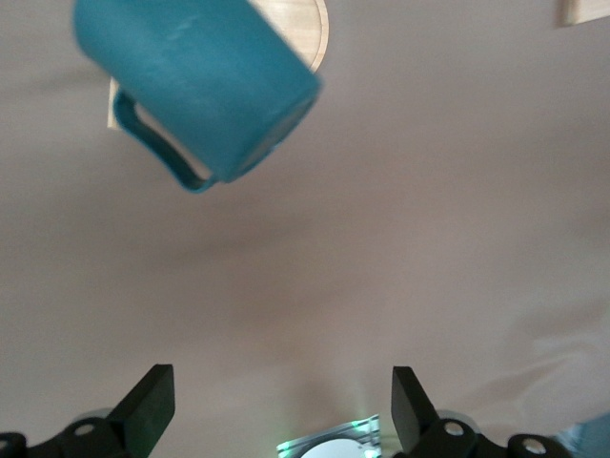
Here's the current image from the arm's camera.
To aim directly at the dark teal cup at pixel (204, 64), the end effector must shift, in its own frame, up.
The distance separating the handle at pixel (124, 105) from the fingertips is 21.7 cm.
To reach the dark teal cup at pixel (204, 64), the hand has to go left.
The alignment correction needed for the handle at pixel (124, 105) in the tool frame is 12.0 cm left and 14.4 cm up.
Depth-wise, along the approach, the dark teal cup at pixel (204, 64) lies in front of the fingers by 2.8 cm.
